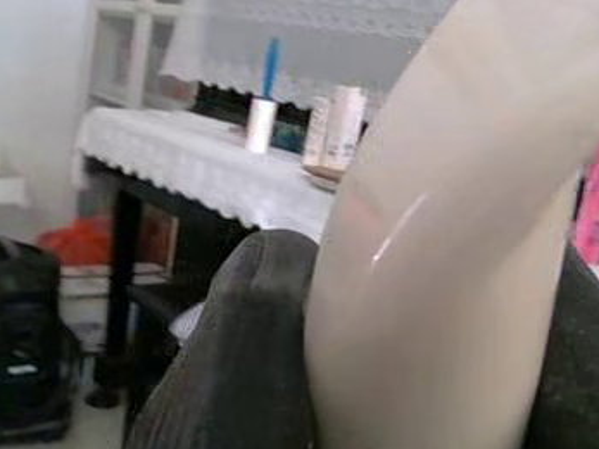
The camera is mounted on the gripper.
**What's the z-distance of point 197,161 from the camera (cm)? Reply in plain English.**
Seen from the camera, point 197,161 lies at a depth of 127.4 cm.

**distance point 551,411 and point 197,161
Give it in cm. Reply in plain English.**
In the real scene, point 551,411 and point 197,161 are separated by 123.7 cm, point to point.

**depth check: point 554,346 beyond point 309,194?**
No.

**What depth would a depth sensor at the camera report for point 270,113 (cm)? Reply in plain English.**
Point 270,113 appears at a camera distance of 125.2 cm.

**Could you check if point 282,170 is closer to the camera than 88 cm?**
No.

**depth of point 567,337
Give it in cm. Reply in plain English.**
Relative to the camera, point 567,337 sits at a depth of 6.7 cm.

